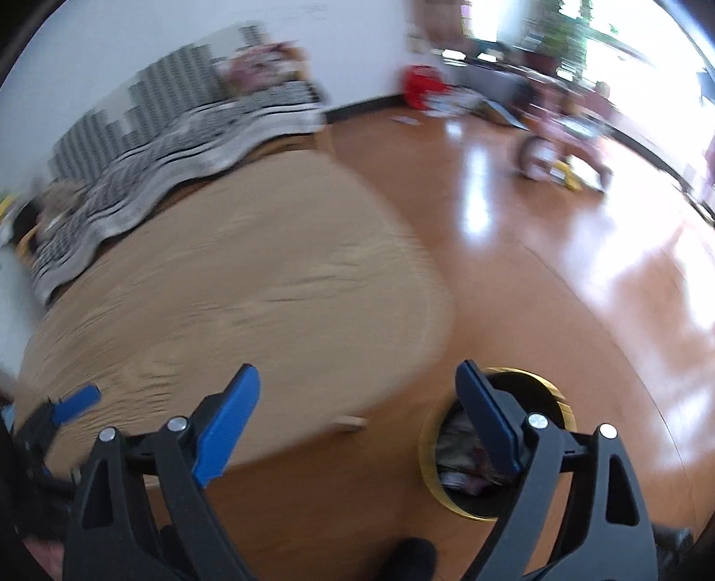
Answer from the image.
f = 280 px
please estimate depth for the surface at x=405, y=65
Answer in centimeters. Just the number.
157.7
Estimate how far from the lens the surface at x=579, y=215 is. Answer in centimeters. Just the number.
90.3
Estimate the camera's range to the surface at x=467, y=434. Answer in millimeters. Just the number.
492
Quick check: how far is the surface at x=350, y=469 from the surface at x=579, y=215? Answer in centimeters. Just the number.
130.3
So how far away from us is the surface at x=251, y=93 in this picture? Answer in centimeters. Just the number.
90.6
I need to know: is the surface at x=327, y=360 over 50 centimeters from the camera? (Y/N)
N
